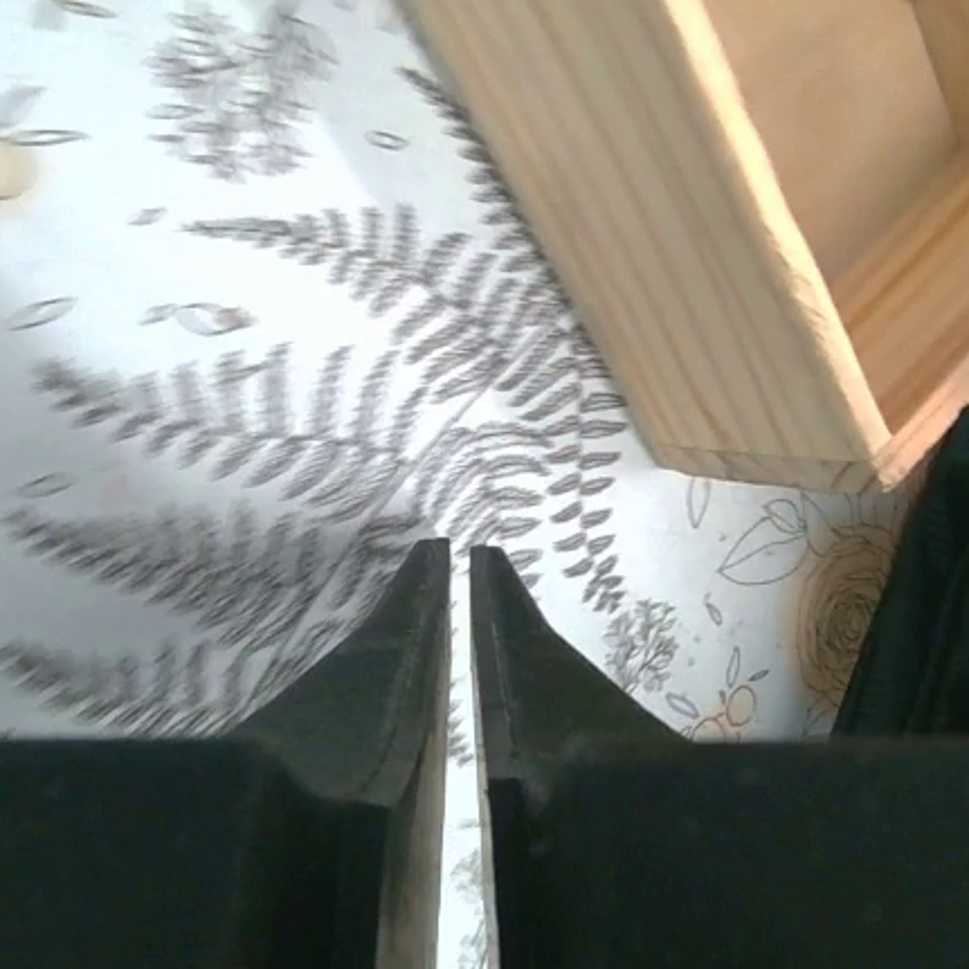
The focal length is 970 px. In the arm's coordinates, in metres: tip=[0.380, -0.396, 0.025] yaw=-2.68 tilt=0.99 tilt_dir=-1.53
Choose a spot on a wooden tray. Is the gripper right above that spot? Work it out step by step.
Wooden tray: pixel (841, 102)
Spot straight below the gripper: (431, 553)
Gap right in the picture ≈ 0.091 m
Gap up in the picture ≈ 0.088 m
Picture right, in the arm's axes = (cos(yaw), sin(yaw)) = (cos(-2.68), sin(-2.68)) = (-0.895, -0.445)
Picture up, in the arm's axes = (-sin(yaw), cos(yaw)) = (0.445, -0.895)
Move = gap right * picture right + gap up * picture up = 0.091 * (-0.895, -0.445) + 0.088 * (0.445, -0.895) = (-0.042, -0.119) m
Goal = tip + move = (0.380, -0.396) + (-0.042, -0.119) = (0.338, -0.515) m
Length of the move = sqrt((-0.042)^2 + (-0.119)^2) = 0.126 m
Lined up (within 0.02 m)? 0.126 >= 0.02, so no
